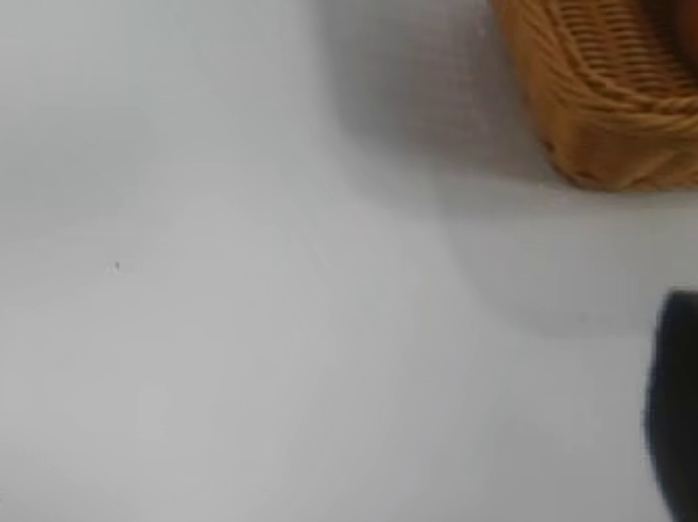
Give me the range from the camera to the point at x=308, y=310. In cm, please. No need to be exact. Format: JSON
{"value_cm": 41}
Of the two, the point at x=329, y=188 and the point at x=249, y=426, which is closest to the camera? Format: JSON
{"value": "point at x=249, y=426"}
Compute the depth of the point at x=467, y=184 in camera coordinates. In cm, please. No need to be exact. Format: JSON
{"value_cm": 46}
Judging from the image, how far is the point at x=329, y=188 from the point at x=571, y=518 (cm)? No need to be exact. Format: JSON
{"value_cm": 16}
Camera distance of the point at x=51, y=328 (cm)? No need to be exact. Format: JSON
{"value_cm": 39}
